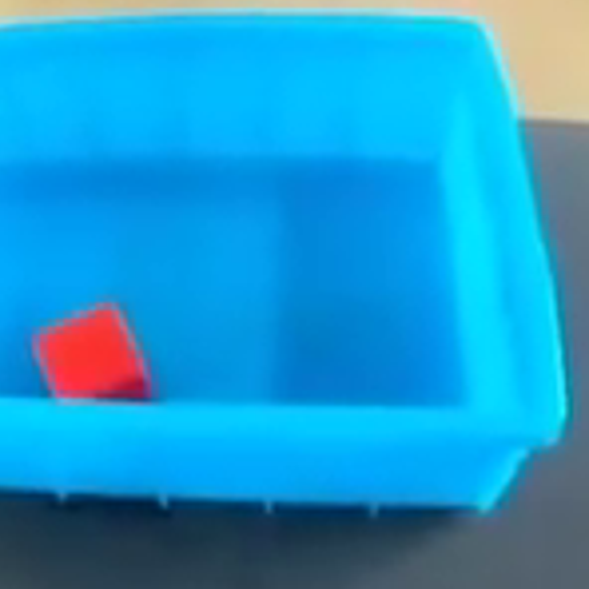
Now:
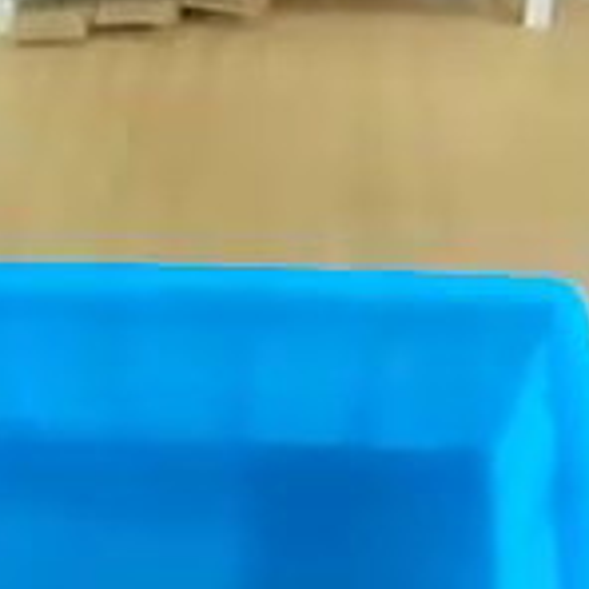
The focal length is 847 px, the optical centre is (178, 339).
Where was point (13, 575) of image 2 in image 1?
[107, 252]
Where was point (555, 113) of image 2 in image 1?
[512, 35]
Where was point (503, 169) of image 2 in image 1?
hidden
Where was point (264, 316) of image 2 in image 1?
[286, 50]
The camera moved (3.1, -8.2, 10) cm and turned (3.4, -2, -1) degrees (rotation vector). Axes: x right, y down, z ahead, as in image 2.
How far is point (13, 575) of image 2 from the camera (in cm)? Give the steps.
In image 1: (107, 252)
Lens distortion: too large to triangulate
Estimated depth ≈ 22.9 cm
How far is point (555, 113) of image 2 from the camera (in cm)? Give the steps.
In image 1: (512, 35)
Lens distortion: too large to triangulate
Estimated depth ≈ 133.1 cm
